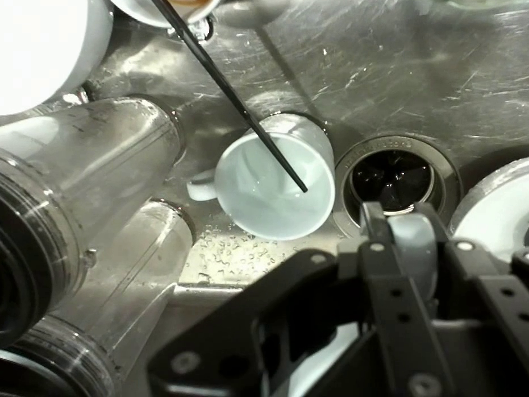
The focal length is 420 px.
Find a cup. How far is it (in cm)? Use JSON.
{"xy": [280, 213], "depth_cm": 32.1}
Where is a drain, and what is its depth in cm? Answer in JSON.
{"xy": [394, 171], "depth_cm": 37.9}
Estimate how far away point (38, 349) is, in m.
0.232
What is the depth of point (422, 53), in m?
0.311
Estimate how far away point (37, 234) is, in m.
0.188
